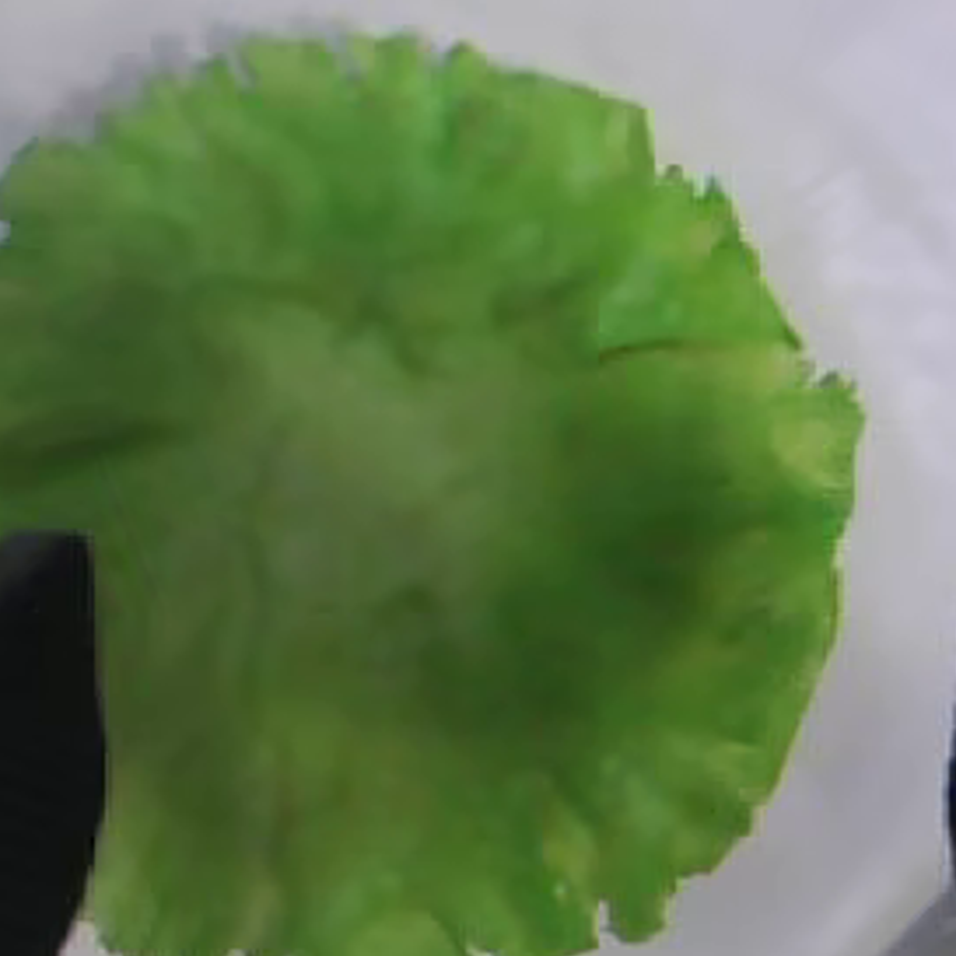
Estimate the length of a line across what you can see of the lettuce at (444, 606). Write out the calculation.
Actual size ≈ 12.0 cm
Opposite edges: (160, 78), (624, 938)
Size in the image = √((624 − 160)² + (938 − 78)²) = 977 px
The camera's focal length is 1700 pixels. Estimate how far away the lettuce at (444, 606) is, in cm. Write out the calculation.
Distance = focal length × actual size ÷ size in the image = 1700 × 12.0 ÷ 977 = 20.9 cm
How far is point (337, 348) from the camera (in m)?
0.204
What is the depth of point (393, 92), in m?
0.214
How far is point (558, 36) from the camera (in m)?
0.226
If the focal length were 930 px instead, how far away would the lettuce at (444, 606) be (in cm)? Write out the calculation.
Distance = focal length × actual size ÷ size in the image = 930 × 12.0 ÷ 977 = 11.4 cm
